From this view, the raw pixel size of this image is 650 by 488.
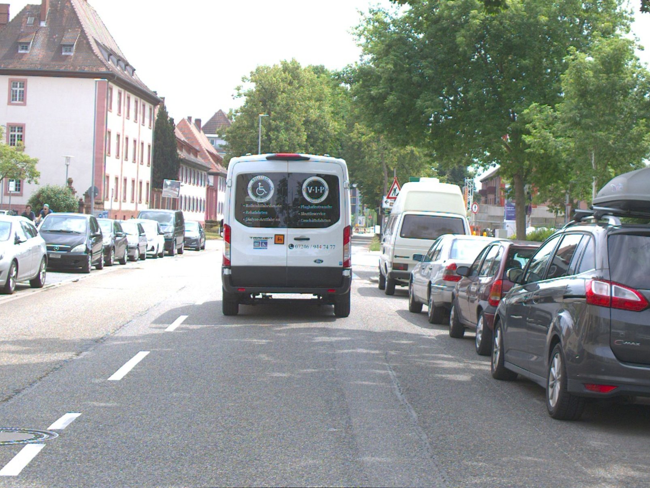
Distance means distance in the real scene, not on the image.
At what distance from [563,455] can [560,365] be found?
223 cm

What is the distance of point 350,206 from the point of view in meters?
20.5

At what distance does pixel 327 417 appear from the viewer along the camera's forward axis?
10719 mm

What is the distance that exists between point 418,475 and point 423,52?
116 feet

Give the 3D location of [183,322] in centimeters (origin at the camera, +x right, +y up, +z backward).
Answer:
(-204, -112, -2003)

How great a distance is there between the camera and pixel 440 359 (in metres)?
15.8

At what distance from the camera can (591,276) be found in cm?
1154

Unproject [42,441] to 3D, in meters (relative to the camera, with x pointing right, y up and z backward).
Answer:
(-1.90, -1.32, -9.32)

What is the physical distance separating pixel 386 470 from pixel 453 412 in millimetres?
2933

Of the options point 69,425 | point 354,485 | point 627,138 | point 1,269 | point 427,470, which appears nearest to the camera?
point 354,485

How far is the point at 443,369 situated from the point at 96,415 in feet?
16.6

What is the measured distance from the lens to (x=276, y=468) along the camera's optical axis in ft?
28.3

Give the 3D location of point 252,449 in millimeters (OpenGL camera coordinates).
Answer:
(-477, -1345, -9160)

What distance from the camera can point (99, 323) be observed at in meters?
19.8

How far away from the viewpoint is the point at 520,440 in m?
10.1

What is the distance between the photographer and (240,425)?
10350mm

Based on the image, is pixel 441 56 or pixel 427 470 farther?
pixel 441 56

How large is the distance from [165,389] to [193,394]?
0.41 metres

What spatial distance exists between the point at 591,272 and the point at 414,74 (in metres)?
31.5

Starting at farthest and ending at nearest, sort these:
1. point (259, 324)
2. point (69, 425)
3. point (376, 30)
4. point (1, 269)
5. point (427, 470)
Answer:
point (376, 30) > point (1, 269) > point (259, 324) > point (69, 425) > point (427, 470)

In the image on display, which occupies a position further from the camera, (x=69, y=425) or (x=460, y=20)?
(x=460, y=20)

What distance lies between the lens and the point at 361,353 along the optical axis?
16133mm

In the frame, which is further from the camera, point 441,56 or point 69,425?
point 441,56
